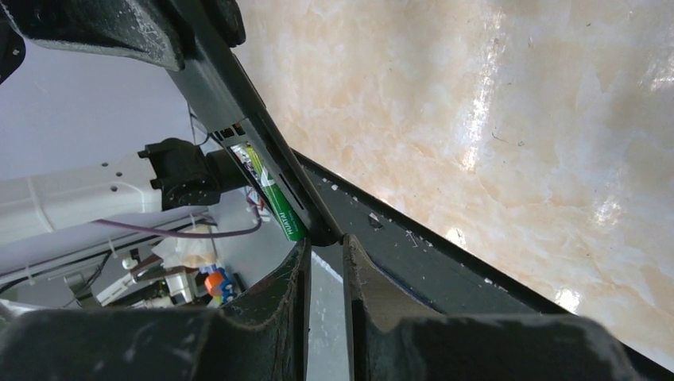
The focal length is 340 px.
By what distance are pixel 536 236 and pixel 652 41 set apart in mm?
116

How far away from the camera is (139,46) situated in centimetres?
10.8

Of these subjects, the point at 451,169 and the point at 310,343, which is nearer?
the point at 451,169

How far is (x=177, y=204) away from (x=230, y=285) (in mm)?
467

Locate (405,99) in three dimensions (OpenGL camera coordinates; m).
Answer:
(0.053, 0.072, -0.266)

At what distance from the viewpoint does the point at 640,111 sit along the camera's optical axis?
158 mm

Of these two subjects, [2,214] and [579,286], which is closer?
[579,286]

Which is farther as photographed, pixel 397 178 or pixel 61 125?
pixel 61 125

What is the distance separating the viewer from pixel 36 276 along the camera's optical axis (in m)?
0.668

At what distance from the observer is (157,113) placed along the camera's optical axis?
70.4 centimetres

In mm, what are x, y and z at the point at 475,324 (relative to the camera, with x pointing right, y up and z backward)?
(14, -13, -33)

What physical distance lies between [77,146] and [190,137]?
207mm

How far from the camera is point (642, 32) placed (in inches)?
5.90

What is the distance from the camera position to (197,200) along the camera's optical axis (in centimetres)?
45.8

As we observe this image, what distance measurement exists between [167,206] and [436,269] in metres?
0.343

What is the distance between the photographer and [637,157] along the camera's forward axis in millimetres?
164

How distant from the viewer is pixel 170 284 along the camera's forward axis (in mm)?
1343

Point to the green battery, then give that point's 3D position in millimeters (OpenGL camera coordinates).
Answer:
(276, 200), at (-23, -3, -131)
